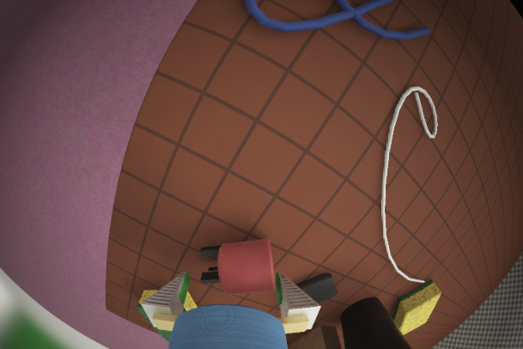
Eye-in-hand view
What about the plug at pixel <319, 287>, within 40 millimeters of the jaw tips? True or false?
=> false
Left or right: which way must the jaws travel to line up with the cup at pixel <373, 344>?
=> right
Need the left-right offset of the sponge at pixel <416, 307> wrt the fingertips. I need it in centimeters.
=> right by 23.3 centimeters
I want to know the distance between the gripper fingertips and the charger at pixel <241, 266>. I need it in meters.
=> 0.037 meters
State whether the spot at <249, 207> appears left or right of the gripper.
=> right
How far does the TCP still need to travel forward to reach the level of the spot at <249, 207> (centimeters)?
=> 1.2 centimeters
